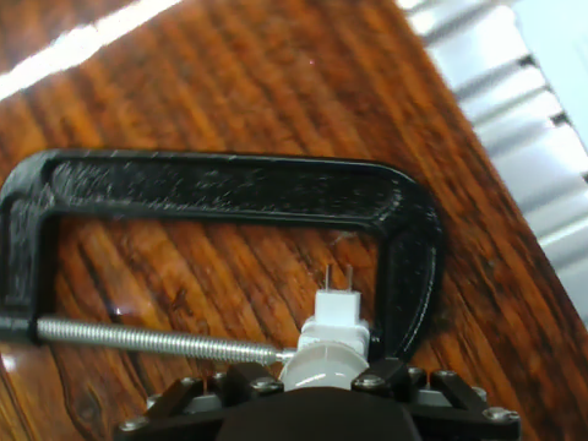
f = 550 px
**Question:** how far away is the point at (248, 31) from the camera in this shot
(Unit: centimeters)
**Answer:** About 36.1 centimeters from the camera.

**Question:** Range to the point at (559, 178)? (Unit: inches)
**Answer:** Its depth is about 13.0 inches.

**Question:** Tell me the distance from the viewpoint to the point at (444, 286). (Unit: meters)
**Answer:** Approximately 0.347 meters.

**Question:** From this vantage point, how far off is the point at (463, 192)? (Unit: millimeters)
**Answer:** Estimated at 341 millimeters.

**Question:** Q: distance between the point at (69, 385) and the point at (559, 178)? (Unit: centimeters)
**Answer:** Looks like 35.4 centimeters.

